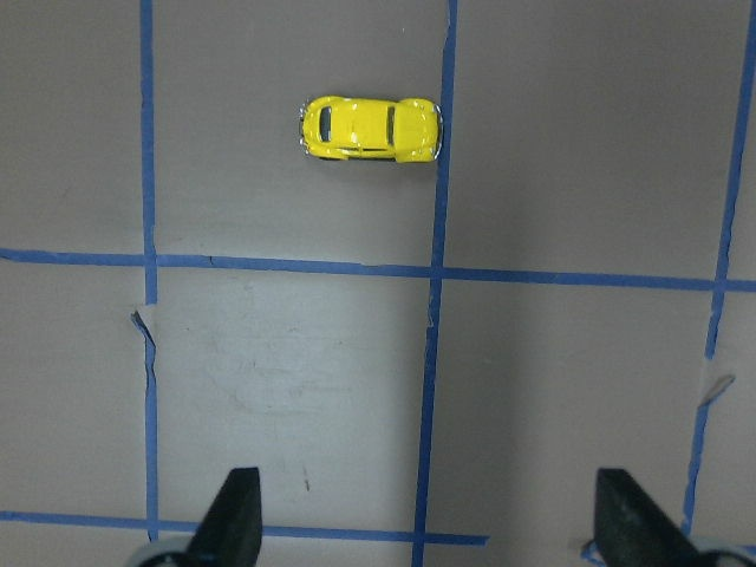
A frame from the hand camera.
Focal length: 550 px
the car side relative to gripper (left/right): Left.
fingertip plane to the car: 0.284 meters.
